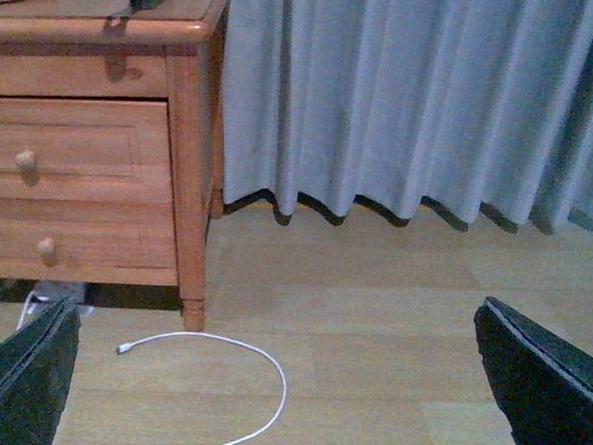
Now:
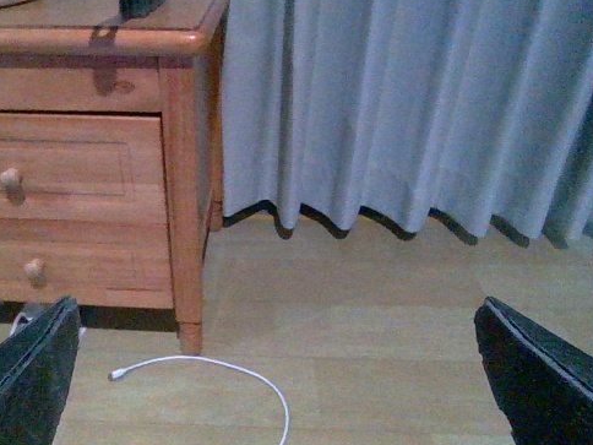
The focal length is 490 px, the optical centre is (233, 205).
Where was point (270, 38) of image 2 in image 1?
[269, 38]
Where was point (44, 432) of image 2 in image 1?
on the gripper
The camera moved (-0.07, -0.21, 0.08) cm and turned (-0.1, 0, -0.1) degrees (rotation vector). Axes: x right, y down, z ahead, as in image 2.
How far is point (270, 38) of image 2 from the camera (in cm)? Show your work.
Match in image 1: (269, 38)
Lens distortion: small
Without the rotation = (269, 38) rotated by (0.1, 0, 0.1) degrees = (269, 37)
Parallax in x = 269 − 270 = -1 px, too small to triangulate
Estimated depth ≈ 90.5 cm
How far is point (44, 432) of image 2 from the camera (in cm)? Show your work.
Match in image 1: it moves with the camera, so can't triangulate
Estimated depth ≈ 8.7 cm
